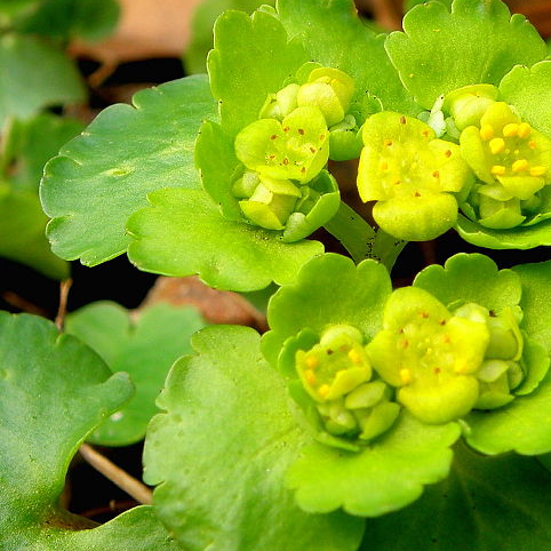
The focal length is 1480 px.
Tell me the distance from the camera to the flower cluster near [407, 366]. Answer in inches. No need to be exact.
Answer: 4 in
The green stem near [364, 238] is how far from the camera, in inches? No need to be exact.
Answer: 5 in
